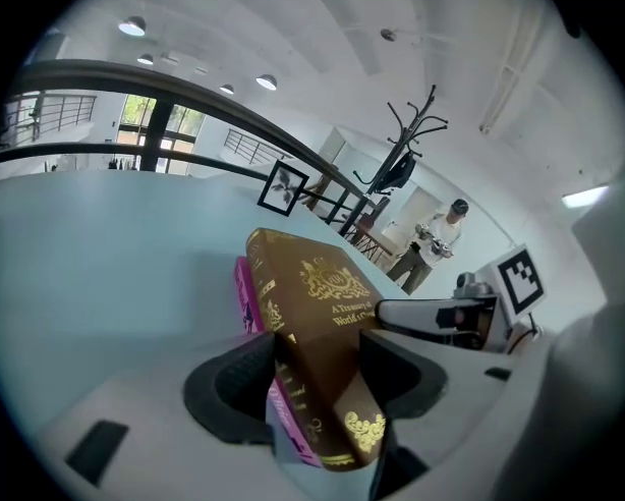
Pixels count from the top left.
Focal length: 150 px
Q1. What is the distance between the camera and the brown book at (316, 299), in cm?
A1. 13.0

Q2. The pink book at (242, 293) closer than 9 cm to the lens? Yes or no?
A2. No.

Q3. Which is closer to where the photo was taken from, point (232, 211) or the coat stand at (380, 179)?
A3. point (232, 211)

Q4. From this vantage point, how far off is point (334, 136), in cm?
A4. 375.9

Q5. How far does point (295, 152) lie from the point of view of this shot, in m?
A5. 0.718

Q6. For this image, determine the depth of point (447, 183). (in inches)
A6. 83.3

